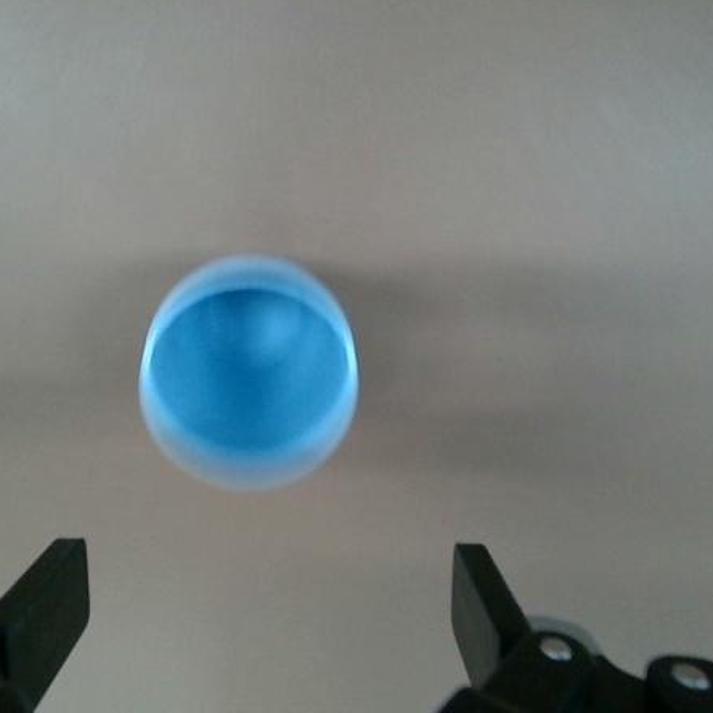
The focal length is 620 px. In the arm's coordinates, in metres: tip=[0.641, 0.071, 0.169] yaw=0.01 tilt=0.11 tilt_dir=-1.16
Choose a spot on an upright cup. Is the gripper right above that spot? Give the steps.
Upright cup: at (251, 370)
Spot straight below the gripper: (279, 387)
Gap right in the image ≈ -0.014 m
Gap up in the image ≈ 0.006 m
Image right, in the arm's axes = (cos(yaw), sin(yaw)) = (cos(0.01), sin(0.01)) = (1.000, 0.010)
Image up, in the arm's axes = (-sin(yaw), cos(yaw)) = (-0.010, 1.000)
Move = gap right * image right + gap up * image up = -0.014 * (1.000, 0.010) + 0.006 * (-0.010, 1.000) = (-0.014, 0.006) m
New position = tip + move = (0.641, 0.071) + (-0.014, 0.006) = (0.627, 0.077) m
Length of the move = sqrt((-0.014)^2 + 0.006^2) = 0.015 m
Lined up (within 0.02 m)? 0.015 < 0.02, so yes
